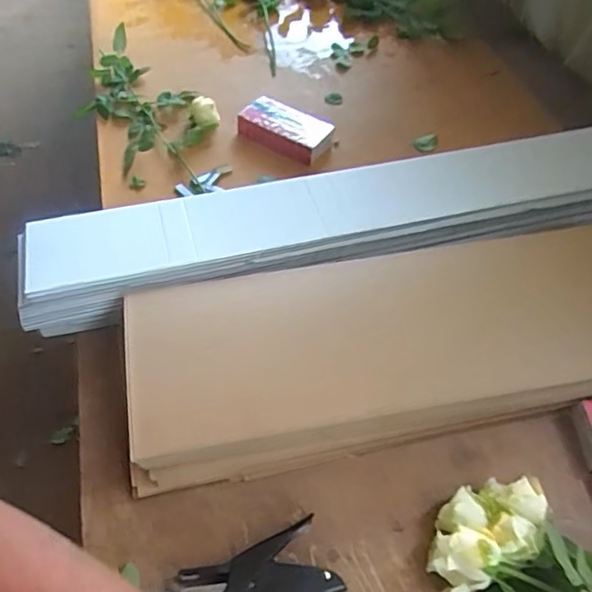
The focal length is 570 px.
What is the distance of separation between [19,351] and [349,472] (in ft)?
3.920

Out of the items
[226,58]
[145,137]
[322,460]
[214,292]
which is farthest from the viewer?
[226,58]

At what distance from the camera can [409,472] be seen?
0.637 meters

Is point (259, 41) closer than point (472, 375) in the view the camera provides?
No

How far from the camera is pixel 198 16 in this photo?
121.3cm

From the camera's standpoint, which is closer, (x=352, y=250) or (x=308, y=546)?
(x=308, y=546)

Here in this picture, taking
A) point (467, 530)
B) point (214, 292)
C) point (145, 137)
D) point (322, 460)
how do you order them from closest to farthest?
point (467, 530)
point (322, 460)
point (214, 292)
point (145, 137)

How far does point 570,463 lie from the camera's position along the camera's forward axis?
0.649 meters

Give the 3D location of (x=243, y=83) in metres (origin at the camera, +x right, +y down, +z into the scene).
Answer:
(-0.100, -0.406, 1.068)

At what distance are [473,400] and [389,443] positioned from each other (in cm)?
10.3

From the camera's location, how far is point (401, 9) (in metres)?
1.243

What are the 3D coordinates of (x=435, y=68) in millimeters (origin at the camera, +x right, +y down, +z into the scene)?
(263, -431, 1072)

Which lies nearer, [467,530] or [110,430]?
[467,530]

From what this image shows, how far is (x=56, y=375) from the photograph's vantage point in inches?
57.68

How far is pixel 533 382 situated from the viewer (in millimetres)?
628

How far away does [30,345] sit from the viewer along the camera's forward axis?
4.958ft

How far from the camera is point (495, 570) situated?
0.513 meters

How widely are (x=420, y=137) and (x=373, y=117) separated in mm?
97

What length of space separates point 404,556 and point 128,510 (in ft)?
0.938

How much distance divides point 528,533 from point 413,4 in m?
1.124

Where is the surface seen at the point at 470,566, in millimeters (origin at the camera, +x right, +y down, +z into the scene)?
(152, 236, 512)

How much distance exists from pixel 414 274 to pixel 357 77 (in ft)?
1.856

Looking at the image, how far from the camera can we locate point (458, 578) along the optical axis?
1.761ft
